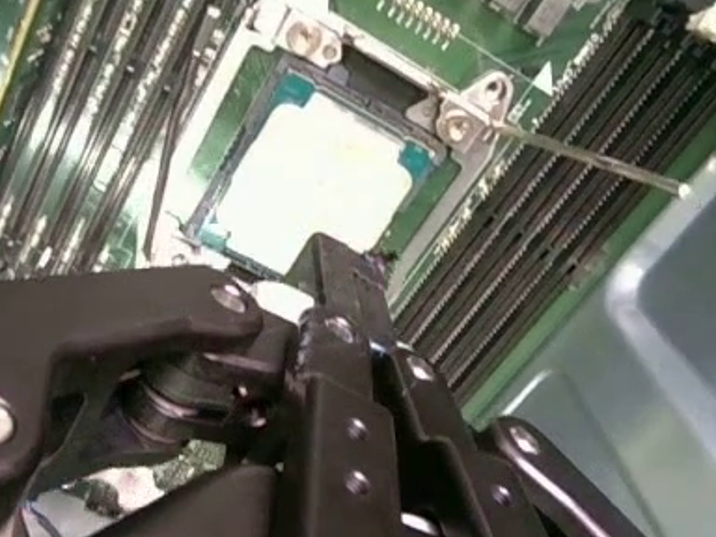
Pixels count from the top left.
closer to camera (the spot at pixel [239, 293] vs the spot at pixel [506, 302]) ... spot at pixel [239, 293]
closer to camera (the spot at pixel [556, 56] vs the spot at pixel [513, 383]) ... spot at pixel [556, 56]
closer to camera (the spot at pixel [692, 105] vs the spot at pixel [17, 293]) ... spot at pixel [17, 293]
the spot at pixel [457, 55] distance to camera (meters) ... 0.196
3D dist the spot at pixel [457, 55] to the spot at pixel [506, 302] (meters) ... 0.075
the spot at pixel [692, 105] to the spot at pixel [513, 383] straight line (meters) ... 0.095
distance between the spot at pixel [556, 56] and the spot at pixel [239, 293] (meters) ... 0.123
